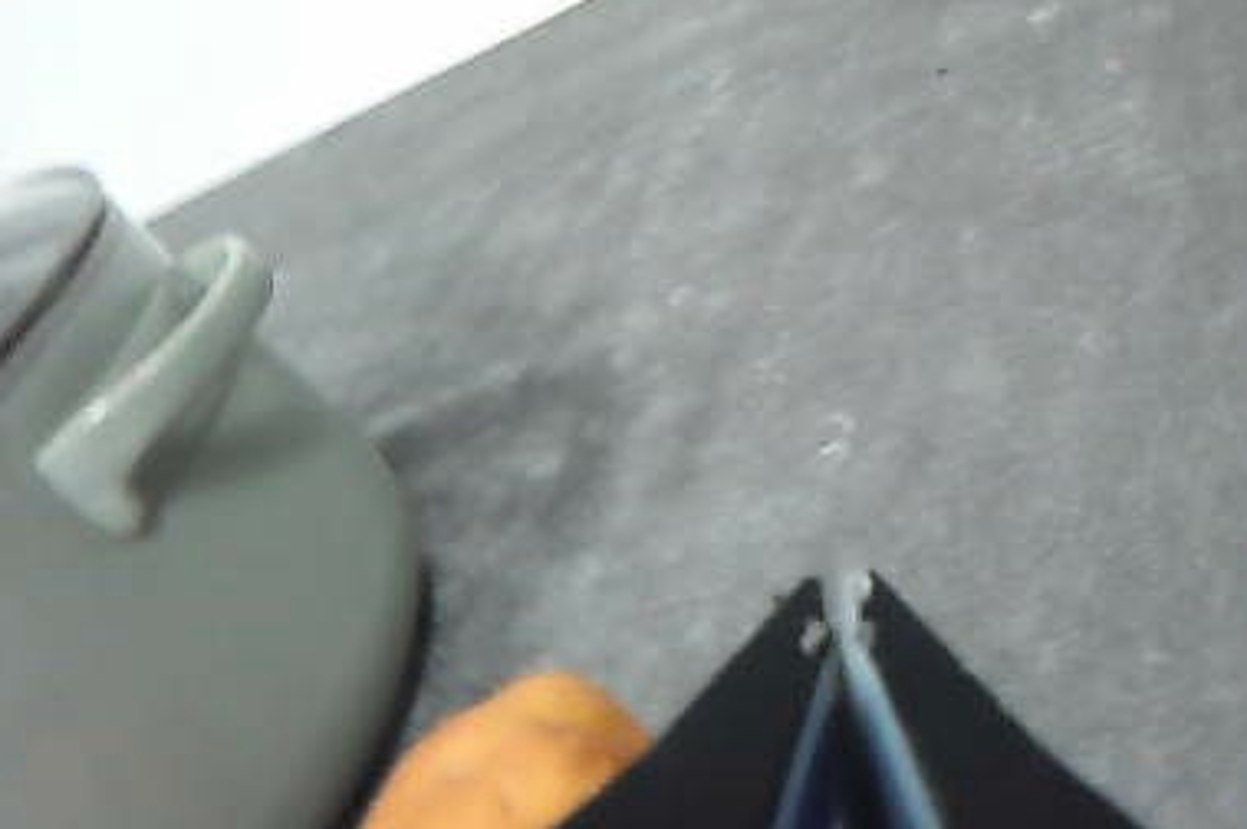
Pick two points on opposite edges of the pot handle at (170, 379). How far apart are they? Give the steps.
Actual span ≈ 6.3 cm
Edges: (77, 508), (259, 258)
Span in the image = √((259 − 77)² + (508 − 258)²) = 309 px
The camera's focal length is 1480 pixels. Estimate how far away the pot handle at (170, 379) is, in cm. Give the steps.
Depth = focal length × actual span / span in the image = 1480 × 6.3 / 309 = 30.2 cm
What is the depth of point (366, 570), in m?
0.368
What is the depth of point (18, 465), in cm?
29.5
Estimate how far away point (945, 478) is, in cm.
34.8
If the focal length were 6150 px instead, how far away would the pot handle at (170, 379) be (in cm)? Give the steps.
Depth = focal length × actual span / span in the image = 6150 × 6.3 / 309 = 125.4 cm
